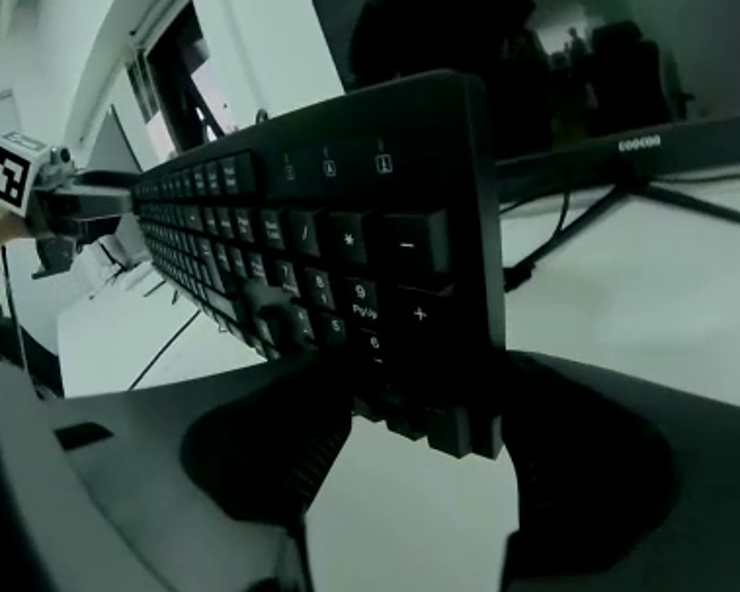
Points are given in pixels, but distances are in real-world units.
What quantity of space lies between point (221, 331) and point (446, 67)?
522 millimetres

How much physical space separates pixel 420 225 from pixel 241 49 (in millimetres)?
795

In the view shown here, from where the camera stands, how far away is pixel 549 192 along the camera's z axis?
0.36 m

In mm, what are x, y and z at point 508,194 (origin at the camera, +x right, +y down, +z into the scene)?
(206, -145, 390)

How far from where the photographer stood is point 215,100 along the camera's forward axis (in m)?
1.09

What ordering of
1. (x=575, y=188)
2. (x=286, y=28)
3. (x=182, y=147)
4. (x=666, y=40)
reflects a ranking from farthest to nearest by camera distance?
(x=182, y=147) > (x=286, y=28) > (x=575, y=188) > (x=666, y=40)

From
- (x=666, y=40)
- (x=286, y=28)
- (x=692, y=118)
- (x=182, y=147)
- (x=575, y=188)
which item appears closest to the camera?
(x=666, y=40)

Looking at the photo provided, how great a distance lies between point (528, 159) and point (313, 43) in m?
0.51

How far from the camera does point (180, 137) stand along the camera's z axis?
3.982 ft

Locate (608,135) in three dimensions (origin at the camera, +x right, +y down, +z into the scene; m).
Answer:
(0.230, -0.144, 0.200)

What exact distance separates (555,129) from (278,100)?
615mm

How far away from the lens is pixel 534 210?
38.0cm

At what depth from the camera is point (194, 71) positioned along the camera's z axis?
994mm

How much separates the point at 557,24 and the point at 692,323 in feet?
0.95

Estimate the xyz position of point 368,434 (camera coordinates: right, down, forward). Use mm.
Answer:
(-4, 115, 251)

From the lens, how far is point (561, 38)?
16.3 centimetres

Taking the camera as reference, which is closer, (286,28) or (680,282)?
(680,282)

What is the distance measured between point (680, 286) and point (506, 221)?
250mm

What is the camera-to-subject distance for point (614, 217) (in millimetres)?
281

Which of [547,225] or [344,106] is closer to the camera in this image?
[344,106]

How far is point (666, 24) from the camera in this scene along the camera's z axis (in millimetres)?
103

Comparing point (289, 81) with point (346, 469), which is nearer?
point (346, 469)

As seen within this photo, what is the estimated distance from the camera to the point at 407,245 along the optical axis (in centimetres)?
6.8
